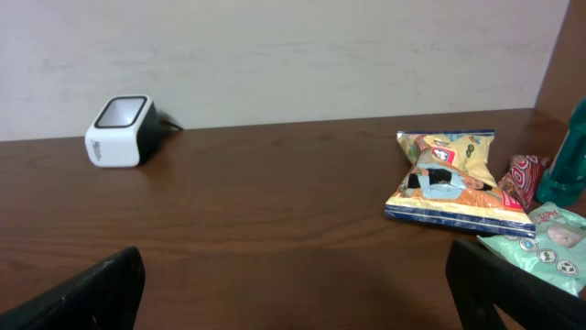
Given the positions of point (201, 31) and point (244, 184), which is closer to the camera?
point (244, 184)

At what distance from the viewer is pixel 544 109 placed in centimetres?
60.0

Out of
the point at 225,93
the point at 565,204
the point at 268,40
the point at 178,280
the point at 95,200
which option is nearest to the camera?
the point at 178,280

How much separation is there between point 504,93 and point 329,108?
36.7cm

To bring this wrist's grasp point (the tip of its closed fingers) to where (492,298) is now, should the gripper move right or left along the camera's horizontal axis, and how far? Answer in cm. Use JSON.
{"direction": "right", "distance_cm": 5.2}

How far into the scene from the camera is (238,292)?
10.88 inches

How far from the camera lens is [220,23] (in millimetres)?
512

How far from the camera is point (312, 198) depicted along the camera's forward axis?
1.278ft

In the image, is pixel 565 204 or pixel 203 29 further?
pixel 203 29

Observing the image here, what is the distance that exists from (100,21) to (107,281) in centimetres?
57.9

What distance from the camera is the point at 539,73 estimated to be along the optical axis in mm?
590

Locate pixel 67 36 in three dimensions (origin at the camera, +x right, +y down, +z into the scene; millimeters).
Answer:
(-388, -222, 512)

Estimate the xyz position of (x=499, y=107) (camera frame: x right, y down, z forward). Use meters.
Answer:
(0.442, -0.118, 0.622)

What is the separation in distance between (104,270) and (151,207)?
1.117 ft

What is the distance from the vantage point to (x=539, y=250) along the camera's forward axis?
0.27 meters

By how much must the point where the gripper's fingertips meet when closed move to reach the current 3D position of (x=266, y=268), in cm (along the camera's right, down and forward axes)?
(-2.3, 7.0, 20.4)

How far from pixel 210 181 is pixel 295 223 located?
15.3 cm

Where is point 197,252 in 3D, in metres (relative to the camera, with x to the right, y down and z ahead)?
(-0.101, 0.096, 0.321)

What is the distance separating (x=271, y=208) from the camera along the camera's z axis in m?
0.38

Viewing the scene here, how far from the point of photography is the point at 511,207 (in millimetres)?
295

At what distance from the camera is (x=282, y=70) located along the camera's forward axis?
1.827ft

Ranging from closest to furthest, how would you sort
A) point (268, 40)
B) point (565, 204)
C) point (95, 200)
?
point (565, 204), point (95, 200), point (268, 40)

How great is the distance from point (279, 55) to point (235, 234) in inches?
13.69

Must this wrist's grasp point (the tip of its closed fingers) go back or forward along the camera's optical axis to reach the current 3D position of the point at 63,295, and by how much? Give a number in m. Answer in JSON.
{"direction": "back", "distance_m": 0.028}

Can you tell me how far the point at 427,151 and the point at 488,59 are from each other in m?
0.35

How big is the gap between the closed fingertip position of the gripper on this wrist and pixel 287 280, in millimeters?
206

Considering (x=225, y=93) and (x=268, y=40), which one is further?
(x=225, y=93)
